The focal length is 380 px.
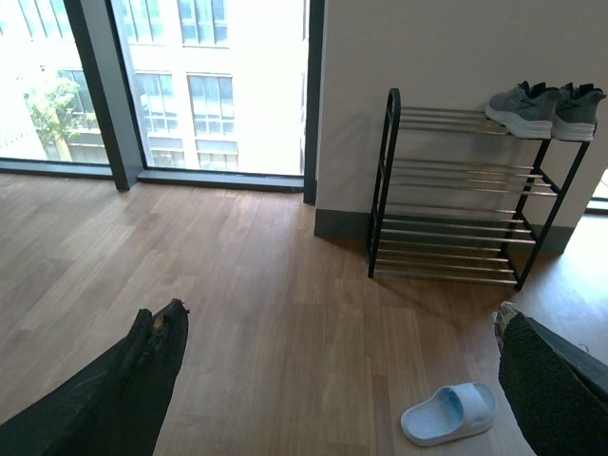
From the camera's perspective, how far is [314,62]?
1.26 m

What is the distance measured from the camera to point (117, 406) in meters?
0.07

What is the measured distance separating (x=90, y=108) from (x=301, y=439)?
1.67m

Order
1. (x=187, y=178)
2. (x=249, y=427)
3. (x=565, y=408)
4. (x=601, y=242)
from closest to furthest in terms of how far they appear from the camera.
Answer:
(x=565, y=408)
(x=249, y=427)
(x=601, y=242)
(x=187, y=178)

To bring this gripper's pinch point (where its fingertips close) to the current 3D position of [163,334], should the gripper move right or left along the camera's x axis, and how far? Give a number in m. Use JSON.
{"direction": "left", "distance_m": 0.040}

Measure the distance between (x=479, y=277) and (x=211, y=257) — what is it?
0.84 meters

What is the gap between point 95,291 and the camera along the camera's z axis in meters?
1.11

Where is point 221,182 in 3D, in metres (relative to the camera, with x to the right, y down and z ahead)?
(-0.360, -0.225, 1.680)

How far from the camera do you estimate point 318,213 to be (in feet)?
4.31

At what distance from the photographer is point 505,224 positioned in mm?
1253

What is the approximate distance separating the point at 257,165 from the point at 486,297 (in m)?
1.13

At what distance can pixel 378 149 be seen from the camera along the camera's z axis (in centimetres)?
115.2

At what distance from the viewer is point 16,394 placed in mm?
826

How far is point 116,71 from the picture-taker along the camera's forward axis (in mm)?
1524

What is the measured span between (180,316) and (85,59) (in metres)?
1.69

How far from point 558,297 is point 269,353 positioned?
2.706 ft

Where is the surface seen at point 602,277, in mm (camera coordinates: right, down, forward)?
(908, 134, 1137)

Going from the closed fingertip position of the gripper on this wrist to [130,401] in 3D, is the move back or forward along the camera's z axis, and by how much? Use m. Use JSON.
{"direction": "back", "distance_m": 0.029}

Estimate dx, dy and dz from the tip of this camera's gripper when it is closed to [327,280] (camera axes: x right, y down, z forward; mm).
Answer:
(63, 120, 1038)

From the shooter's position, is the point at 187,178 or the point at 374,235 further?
the point at 187,178

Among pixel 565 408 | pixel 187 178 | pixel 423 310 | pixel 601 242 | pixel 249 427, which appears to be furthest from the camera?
pixel 187 178

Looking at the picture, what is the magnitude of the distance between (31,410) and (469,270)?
1256 mm

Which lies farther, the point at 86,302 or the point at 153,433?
the point at 86,302

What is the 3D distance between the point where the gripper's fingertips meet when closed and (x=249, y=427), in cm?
78.0

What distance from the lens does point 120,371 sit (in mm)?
72

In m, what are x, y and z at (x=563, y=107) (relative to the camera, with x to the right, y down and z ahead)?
(0.557, -0.268, 0.801)

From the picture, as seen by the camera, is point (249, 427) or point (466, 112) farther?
point (466, 112)
